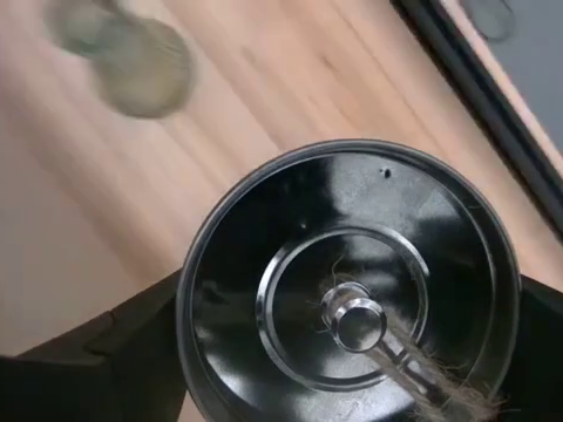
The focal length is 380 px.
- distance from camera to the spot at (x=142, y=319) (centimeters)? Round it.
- The depth is 7 cm.
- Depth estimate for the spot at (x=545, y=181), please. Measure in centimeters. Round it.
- 28 cm.
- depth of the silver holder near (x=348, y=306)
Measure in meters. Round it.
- Somewhere near 0.08 m.
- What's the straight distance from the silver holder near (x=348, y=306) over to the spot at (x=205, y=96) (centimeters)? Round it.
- About 24 cm, straight-line.
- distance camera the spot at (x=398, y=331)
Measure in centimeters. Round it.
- I'd say 9 cm.
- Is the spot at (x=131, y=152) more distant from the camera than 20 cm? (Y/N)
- Y.
